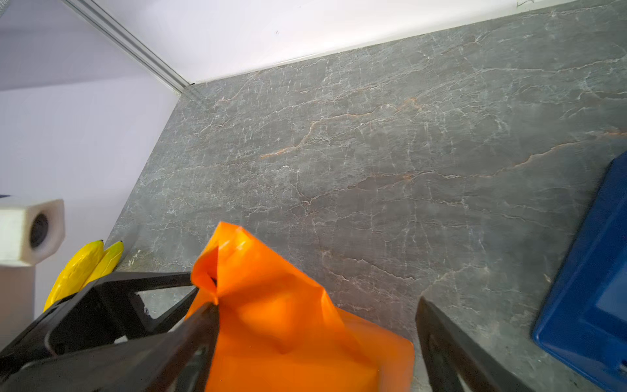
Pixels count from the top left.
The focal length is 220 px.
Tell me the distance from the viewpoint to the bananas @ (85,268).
about 404 mm
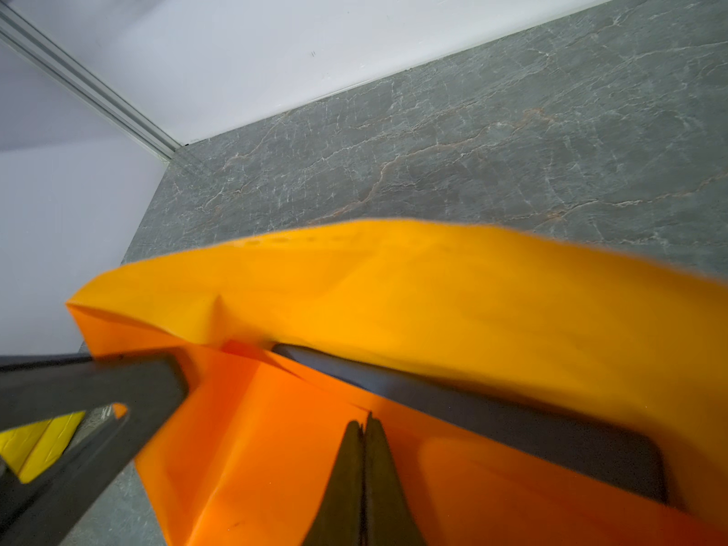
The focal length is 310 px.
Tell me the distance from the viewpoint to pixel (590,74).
about 253 mm
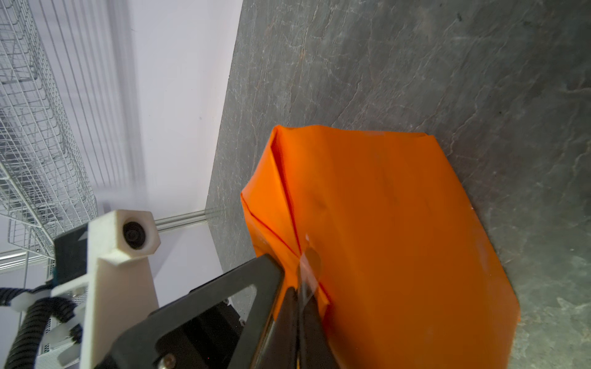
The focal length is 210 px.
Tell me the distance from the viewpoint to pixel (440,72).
about 152 mm
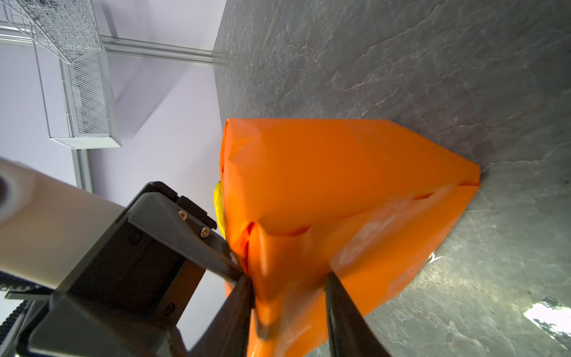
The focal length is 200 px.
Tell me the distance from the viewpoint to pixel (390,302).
about 184 mm
